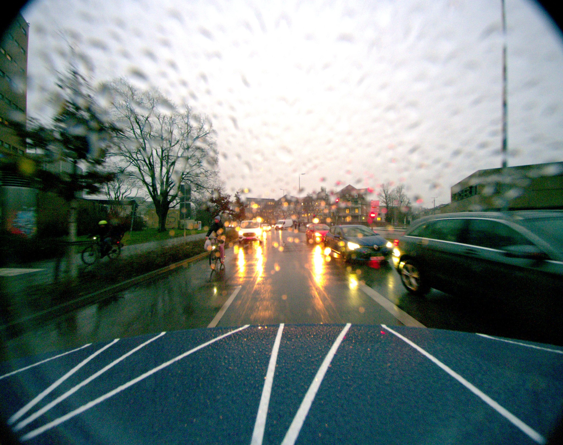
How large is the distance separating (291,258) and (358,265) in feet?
11.0

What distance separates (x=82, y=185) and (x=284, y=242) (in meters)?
14.3

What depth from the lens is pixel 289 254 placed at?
10.8 metres

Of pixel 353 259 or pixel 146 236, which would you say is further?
pixel 146 236

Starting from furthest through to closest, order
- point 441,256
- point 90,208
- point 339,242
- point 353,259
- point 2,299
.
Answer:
1. point 90,208
2. point 339,242
3. point 353,259
4. point 2,299
5. point 441,256

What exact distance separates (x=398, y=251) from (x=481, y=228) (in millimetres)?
1815

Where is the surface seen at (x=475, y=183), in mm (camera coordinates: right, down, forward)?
(24379, -5241, 24956)

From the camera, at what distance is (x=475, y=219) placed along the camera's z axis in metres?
26.8

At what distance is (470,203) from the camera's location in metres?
26.7

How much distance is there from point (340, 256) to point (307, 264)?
1384 millimetres

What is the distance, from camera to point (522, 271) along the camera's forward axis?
214 centimetres

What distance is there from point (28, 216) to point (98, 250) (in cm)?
386

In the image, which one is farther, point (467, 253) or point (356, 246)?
point (356, 246)

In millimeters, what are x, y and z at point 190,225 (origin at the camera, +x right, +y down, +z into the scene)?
(-18670, 191, 39999)

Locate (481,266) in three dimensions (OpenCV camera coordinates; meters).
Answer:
(2.74, 0.57, 2.71)

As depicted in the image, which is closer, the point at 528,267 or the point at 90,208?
the point at 528,267

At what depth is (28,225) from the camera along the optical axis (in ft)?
27.8

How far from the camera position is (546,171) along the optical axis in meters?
21.3

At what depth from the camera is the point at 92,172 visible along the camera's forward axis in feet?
16.3

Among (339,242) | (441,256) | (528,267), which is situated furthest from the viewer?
(339,242)

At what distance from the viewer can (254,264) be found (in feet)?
27.6

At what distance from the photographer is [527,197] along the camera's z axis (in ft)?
72.0

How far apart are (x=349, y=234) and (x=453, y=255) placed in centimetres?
691
